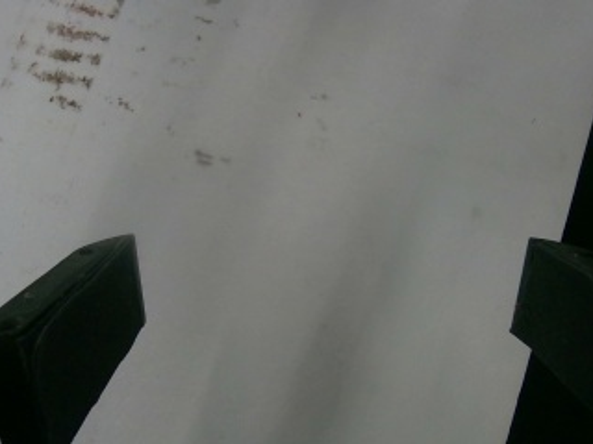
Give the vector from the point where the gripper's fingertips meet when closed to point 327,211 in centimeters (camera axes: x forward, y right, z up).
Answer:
(6.6, 0.7, 1.2)

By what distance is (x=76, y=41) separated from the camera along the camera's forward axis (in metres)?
0.18

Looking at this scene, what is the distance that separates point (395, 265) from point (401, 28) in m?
0.11

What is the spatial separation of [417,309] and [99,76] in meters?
0.18

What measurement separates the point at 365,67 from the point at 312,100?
3.0 centimetres

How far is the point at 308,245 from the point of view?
0.18m

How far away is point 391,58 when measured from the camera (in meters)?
0.19

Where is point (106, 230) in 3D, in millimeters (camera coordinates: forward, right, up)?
(174, -84, -4)

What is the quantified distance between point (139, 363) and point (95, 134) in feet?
0.34

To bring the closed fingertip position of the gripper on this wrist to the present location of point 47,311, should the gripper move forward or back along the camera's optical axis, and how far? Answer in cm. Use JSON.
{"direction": "back", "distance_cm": 5.3}

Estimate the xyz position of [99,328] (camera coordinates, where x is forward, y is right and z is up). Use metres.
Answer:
(0.074, -0.037, -0.020)

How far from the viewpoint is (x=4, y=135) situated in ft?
0.58

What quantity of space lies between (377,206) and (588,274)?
4.30 inches

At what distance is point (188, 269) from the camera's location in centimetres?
17.5

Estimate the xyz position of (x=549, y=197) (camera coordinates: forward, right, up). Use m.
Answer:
(0.185, 0.115, 0.011)

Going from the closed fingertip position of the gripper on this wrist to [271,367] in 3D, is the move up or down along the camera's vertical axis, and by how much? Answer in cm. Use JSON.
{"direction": "down", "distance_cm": 5.5}

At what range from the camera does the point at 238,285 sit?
0.17m

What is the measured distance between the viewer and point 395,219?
0.18m

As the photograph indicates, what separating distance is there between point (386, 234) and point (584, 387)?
0.11 meters

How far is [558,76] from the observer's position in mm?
190

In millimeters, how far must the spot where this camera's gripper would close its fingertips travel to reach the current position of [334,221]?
67

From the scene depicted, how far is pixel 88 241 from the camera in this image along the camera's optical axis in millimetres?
173
